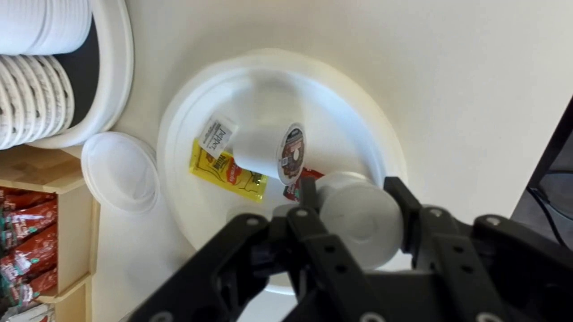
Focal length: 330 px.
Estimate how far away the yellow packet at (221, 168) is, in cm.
31.4
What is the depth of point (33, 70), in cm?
27.7
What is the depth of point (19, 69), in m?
0.267
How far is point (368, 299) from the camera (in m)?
0.075
